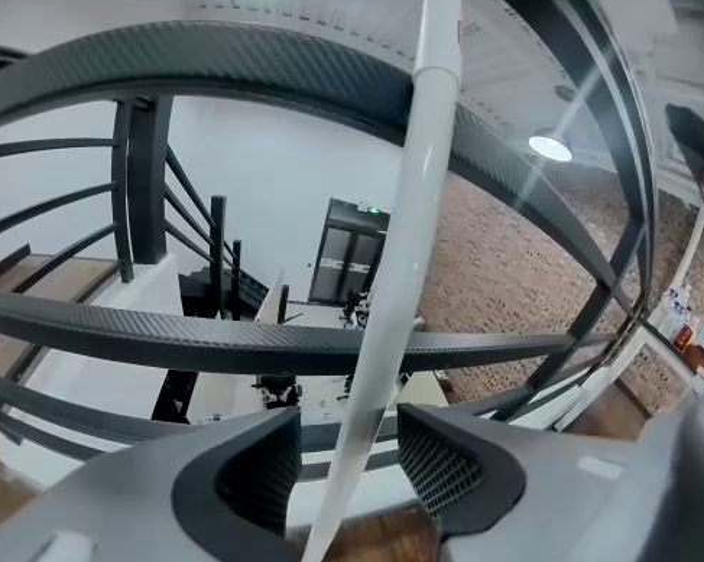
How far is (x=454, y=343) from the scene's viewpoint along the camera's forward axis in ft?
0.748

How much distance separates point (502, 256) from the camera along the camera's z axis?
11.976 ft

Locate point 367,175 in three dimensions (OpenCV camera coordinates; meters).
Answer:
(0.410, -2.694, 5.343)

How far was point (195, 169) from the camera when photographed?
3937mm

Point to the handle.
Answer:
(401,228)

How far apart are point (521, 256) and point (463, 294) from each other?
4.697ft

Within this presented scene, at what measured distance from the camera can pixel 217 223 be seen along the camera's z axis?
2.387 meters

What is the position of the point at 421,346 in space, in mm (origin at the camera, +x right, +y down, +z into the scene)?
(70, 64, 206)

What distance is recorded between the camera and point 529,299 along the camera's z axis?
3.046 m

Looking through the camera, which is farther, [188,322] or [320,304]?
[320,304]

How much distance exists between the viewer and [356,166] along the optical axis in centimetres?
515.8

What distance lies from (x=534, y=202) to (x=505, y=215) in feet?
15.127

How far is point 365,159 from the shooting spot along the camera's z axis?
5.122 meters

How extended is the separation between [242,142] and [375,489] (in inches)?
224.28

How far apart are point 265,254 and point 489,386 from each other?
578.3 centimetres

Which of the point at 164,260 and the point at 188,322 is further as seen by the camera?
the point at 164,260

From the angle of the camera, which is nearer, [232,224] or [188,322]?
[188,322]

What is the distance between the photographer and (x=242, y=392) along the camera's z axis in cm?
316.5
